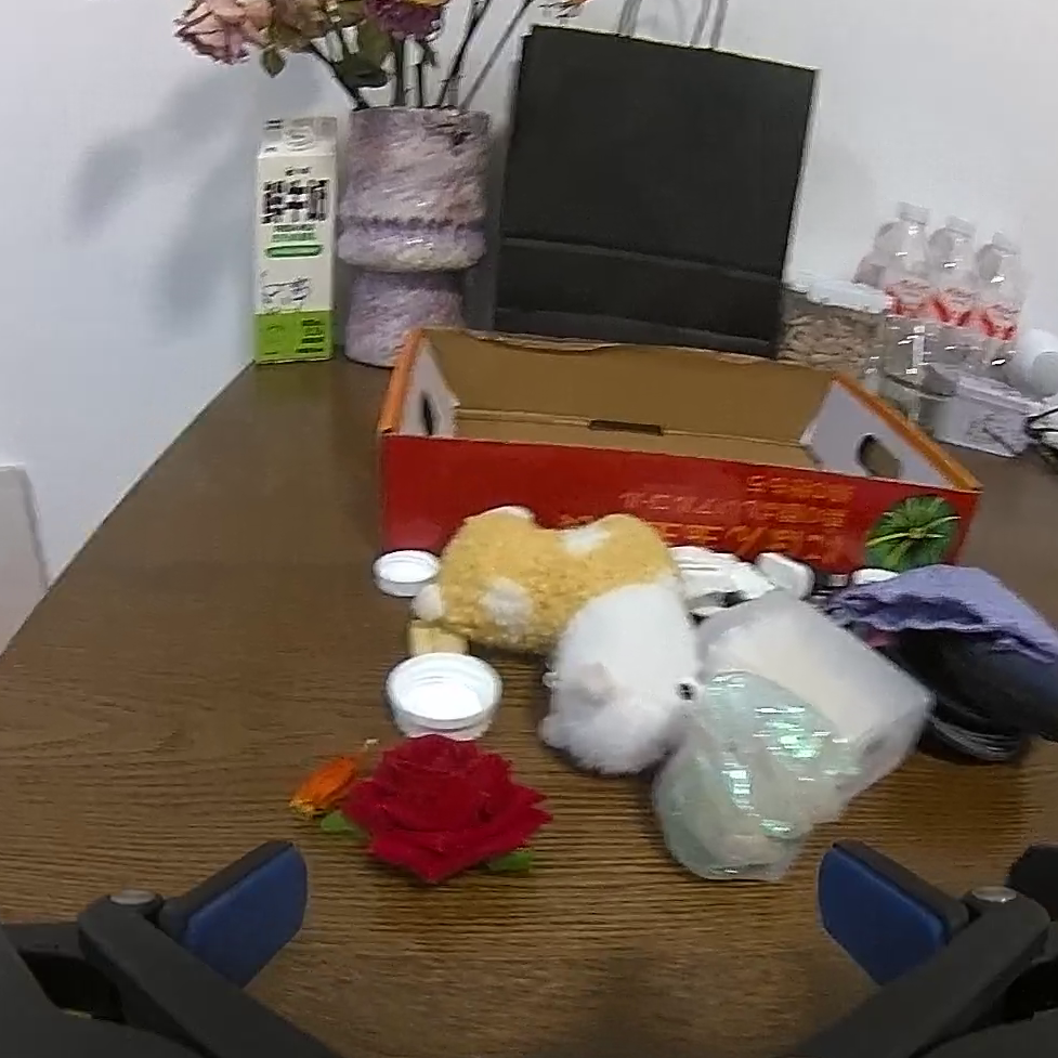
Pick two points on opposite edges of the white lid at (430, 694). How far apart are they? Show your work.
Actual span: about 4.4 cm
Edge pixels: (384, 692), (500, 699)
Apparent span = sqrt((500 - 384)^2 + (699 - 692)^2) = 116 px
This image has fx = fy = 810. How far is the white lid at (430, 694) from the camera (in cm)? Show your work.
Depth = focal length * actual span / apparent span = 810 * 4.4 / 116 = 30.7 cm
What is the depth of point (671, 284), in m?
0.661
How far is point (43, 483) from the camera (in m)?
0.838
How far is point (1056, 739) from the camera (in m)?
0.298
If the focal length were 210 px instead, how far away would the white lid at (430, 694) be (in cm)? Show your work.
Depth = focal length * actual span / apparent span = 210 * 4.4 / 116 = 8.0 cm
